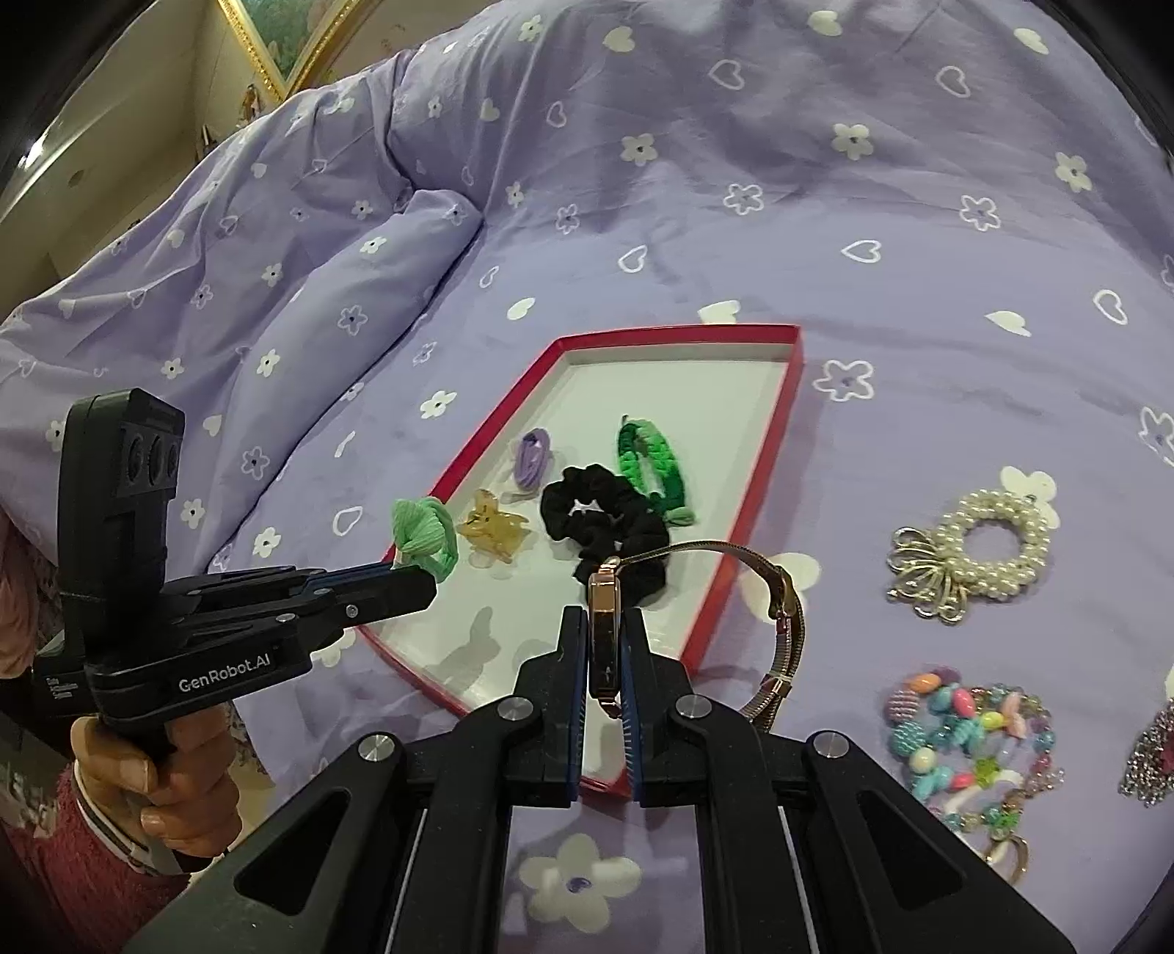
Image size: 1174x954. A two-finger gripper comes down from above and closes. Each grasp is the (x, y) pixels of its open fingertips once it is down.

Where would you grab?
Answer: [[505, 469], [566, 454]]

